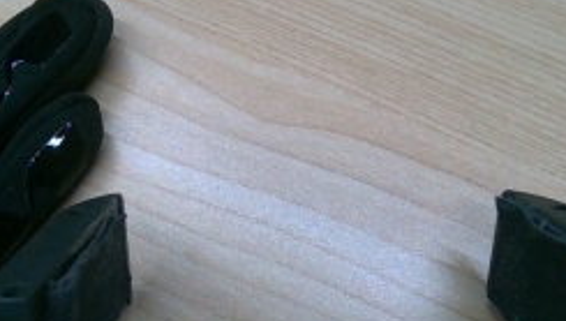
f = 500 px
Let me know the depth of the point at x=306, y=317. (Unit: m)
Around 0.101 m.

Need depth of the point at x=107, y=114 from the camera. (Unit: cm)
It's 12.7 cm away.

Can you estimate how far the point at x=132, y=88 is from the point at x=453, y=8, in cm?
The distance is about 9.5 cm.

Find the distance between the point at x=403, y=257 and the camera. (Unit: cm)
10.9 cm or so.

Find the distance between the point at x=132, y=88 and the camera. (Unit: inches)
Depth: 5.2 in.

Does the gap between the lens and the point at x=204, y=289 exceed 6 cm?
yes

